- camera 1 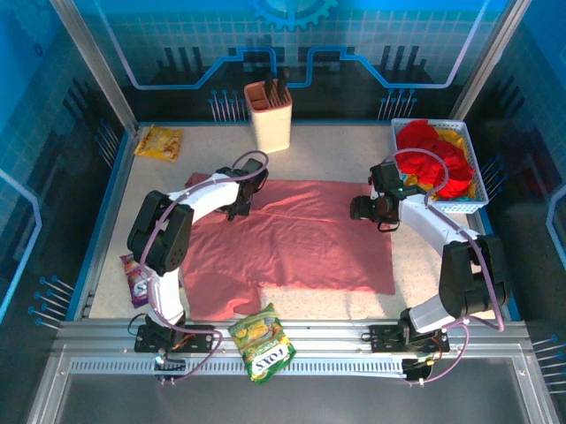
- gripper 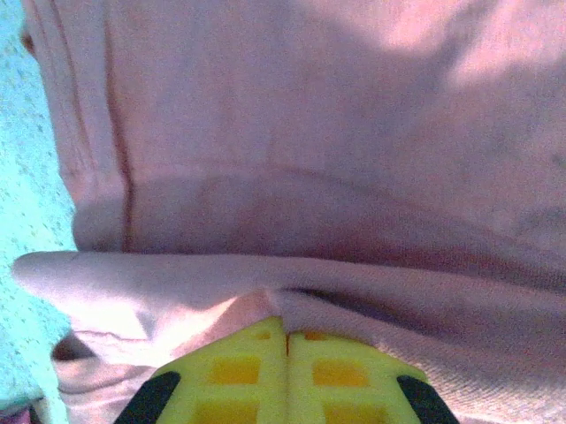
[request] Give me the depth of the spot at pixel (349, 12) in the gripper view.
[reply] About 10.8 centimeters.
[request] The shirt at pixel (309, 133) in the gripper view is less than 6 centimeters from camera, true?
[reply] No
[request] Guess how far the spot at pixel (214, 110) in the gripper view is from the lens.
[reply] The camera is 13.2 centimeters from the spot at pixel (214, 110) in the gripper view.
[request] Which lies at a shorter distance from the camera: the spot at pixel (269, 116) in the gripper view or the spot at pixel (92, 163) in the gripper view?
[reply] The spot at pixel (269, 116) in the gripper view is in front.
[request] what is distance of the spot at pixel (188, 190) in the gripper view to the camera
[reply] Its depth is about 14.1 centimeters.
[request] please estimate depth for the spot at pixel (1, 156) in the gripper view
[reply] Approximately 20.6 centimeters.
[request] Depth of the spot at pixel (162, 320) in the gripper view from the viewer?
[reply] 12.2 centimeters from the camera.
